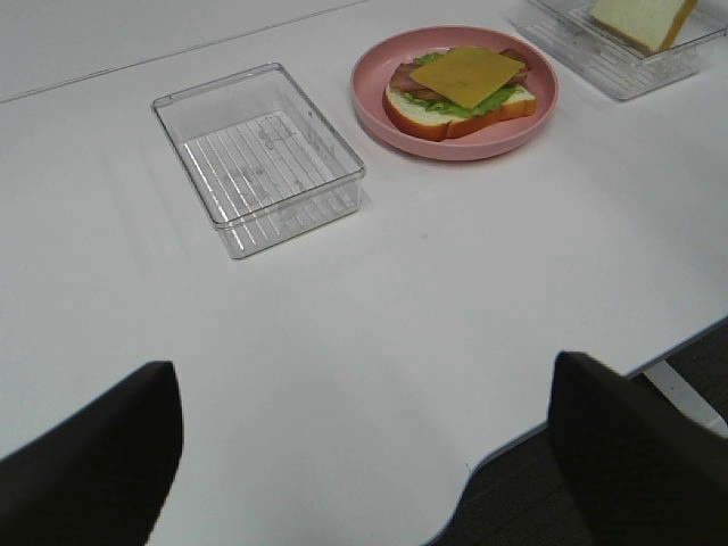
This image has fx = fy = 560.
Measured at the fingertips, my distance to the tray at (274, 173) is 17.1 inches.
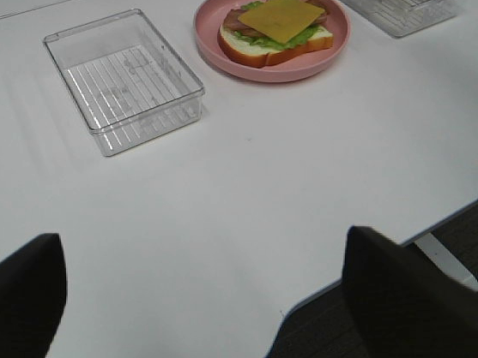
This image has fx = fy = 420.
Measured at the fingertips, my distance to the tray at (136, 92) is 17.1 inches.
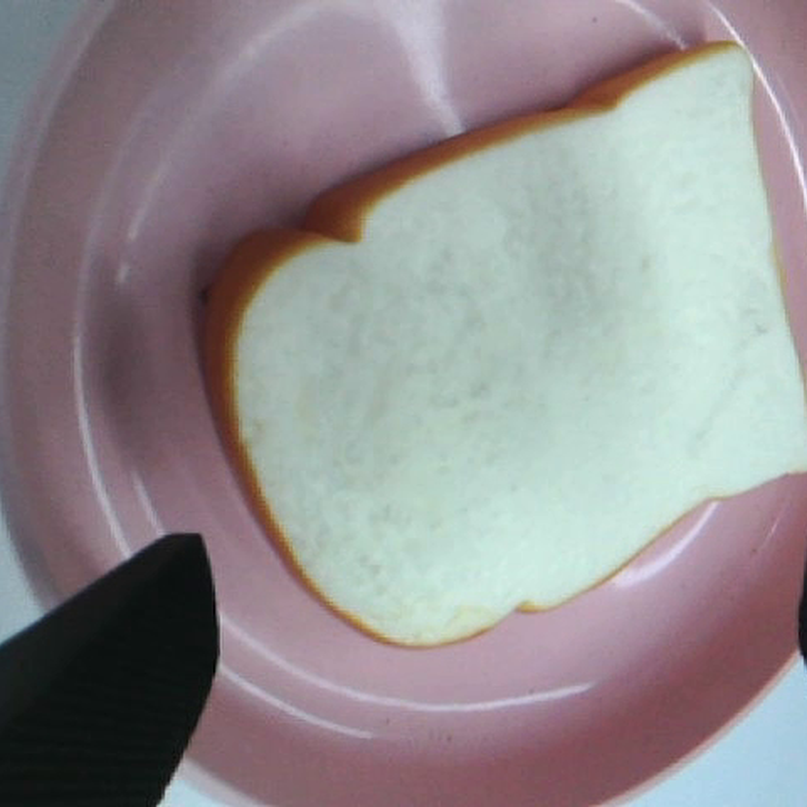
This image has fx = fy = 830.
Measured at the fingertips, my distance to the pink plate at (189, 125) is 3.8 inches.
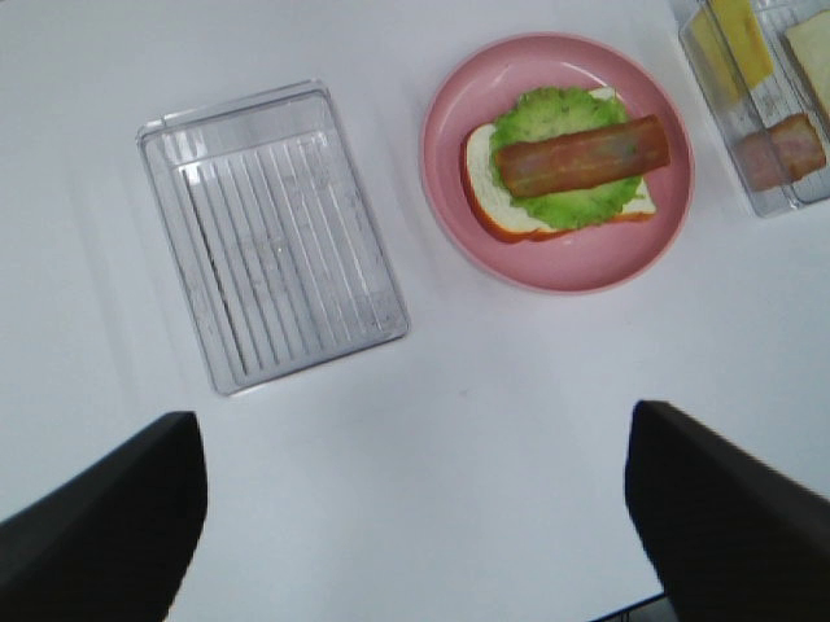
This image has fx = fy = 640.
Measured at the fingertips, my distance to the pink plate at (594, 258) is 15.6 inches.
